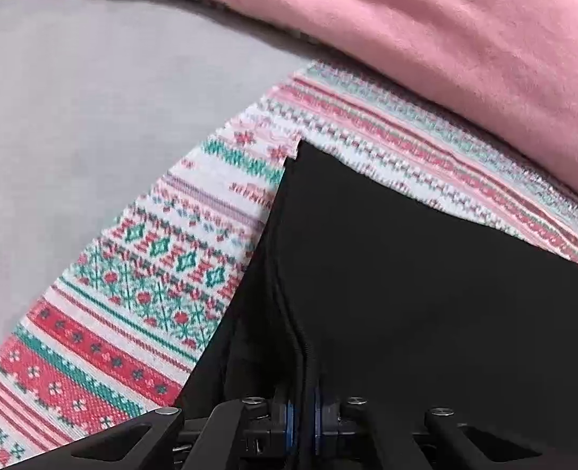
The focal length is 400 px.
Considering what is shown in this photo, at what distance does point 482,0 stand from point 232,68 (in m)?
0.280

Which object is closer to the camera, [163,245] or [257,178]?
[163,245]

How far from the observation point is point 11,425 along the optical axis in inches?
5.02

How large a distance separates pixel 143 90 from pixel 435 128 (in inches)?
11.08

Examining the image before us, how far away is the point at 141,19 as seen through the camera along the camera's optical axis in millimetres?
405

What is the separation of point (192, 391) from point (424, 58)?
1.265 feet

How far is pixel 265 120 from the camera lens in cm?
30.9

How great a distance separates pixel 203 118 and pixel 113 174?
8.9 centimetres

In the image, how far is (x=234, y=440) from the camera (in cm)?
7.8

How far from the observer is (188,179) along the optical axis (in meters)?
0.247

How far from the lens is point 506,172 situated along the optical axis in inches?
14.51

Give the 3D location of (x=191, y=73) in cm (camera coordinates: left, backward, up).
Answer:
(8.9, -33.6, 14.9)

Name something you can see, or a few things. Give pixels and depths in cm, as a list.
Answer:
- patterned bedspread (139, 292): 18.7 cm
- black pants (468, 324): 18.6 cm

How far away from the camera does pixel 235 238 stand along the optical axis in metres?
0.225

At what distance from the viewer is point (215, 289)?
0.200m

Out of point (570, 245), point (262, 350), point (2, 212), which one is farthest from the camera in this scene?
point (570, 245)

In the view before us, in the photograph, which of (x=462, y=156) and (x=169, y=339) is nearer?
(x=169, y=339)

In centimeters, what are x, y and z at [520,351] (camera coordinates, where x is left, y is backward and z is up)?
(-12.7, -18.3, -6.0)
